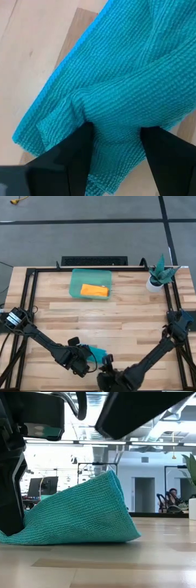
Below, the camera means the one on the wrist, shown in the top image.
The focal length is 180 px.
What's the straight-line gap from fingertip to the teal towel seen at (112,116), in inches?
Roughly 0.8 inches

